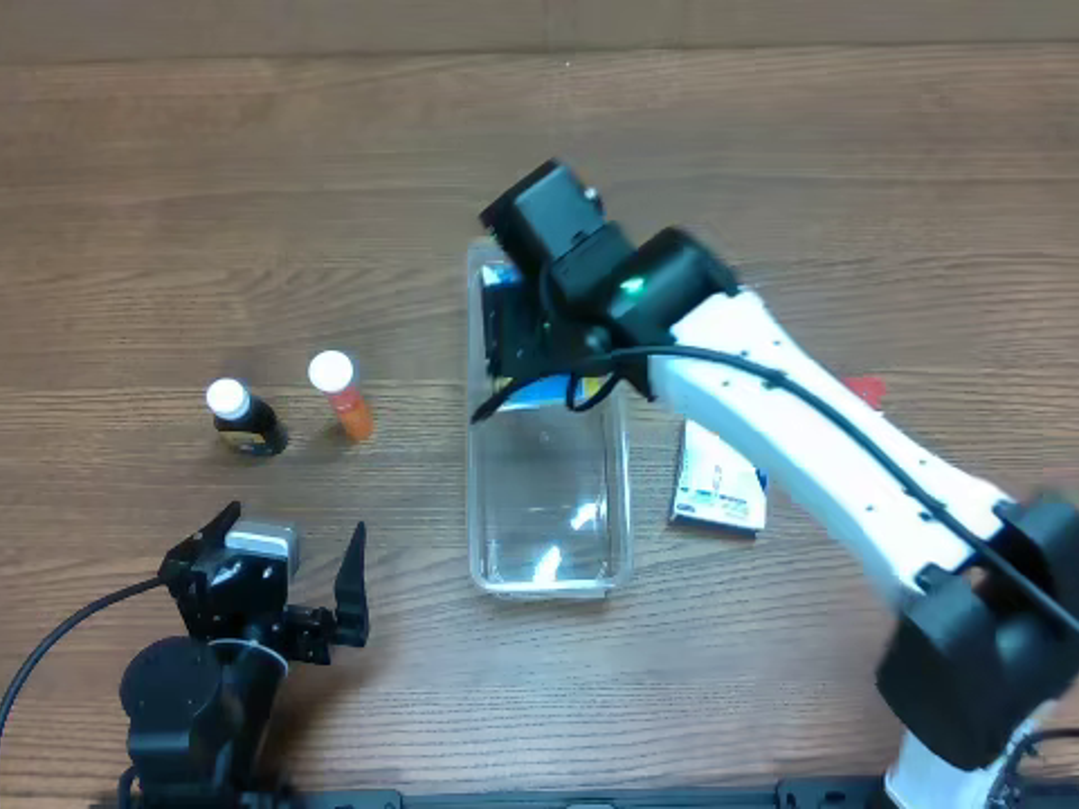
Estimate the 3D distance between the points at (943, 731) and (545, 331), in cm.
34.0
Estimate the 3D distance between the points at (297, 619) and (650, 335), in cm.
32.7
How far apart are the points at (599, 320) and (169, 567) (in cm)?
35.9
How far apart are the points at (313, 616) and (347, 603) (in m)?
0.032
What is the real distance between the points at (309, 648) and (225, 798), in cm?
12.4
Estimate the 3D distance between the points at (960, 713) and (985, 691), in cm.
1.5
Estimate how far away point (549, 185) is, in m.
0.590
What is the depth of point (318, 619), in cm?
69.0
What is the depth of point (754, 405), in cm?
49.8
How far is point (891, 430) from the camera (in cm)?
47.9
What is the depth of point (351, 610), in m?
0.718
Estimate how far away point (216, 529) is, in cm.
74.9
